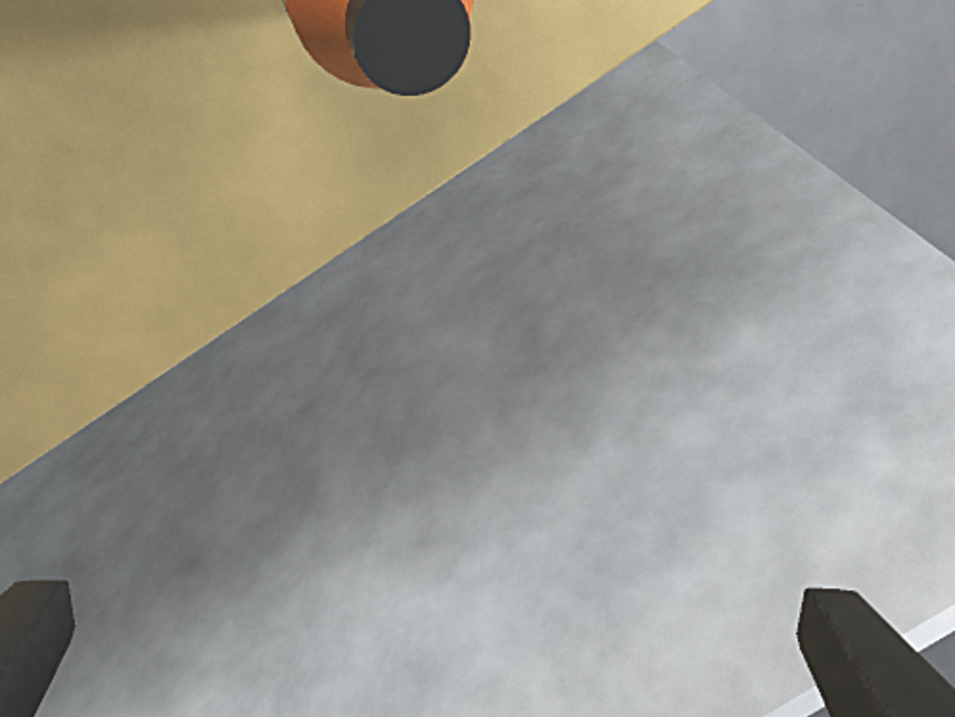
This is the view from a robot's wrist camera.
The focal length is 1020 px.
Prompt: How far the fingers are from pixel (137, 355)?
(a) 0.538 m (b) 0.339 m
Response: b

Prompt: How far apart are the fingertips and pixel (376, 219)?
(a) 0.317 m (b) 0.763 m (c) 0.492 m
Response: a

Prompt: For the fingers to point straight at pixel (313, 43), how much horizontal and vertical travel is needed?
(a) 0.036 m right and 0.041 m up (b) 0.036 m left and 0.041 m up (c) 0.036 m right and 0.041 m down (d) 0.036 m left and 0.041 m down
Response: b

Prompt: From the tips of the fingers, how far forward along the approach axis is pixel (313, 43)?
(a) 0.115 m (b) 0.197 m
Response: b

